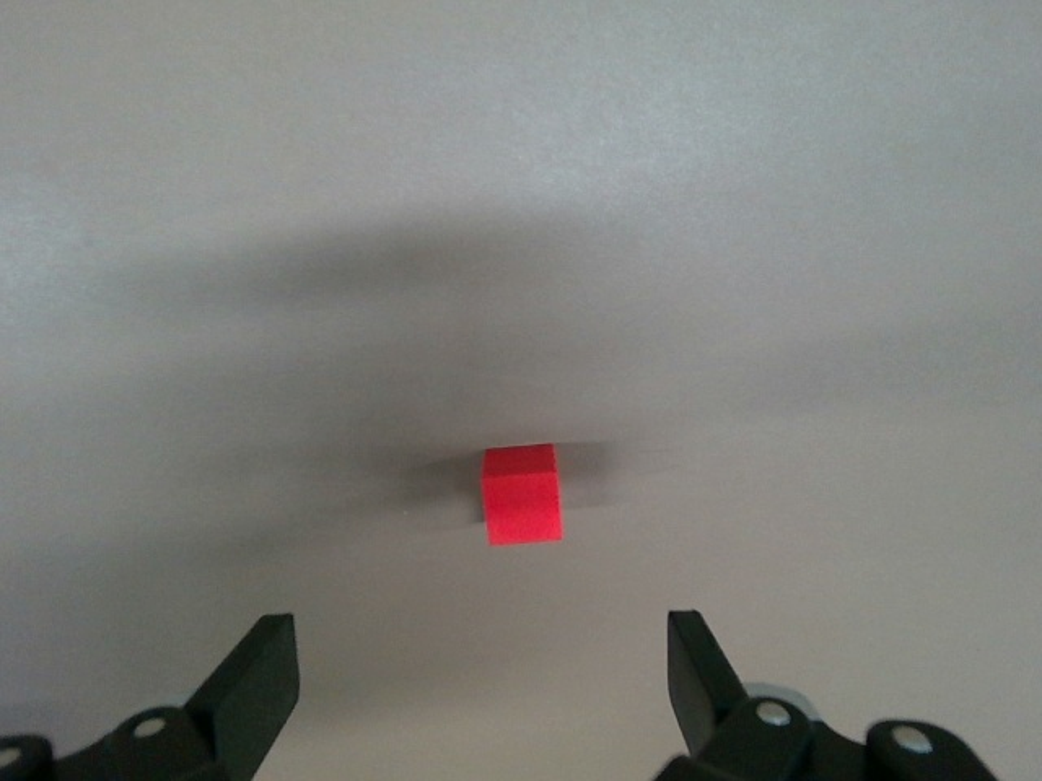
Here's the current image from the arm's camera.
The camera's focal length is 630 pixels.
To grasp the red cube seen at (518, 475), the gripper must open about 3.4 cm.
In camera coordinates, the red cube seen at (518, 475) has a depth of 28.8 cm.
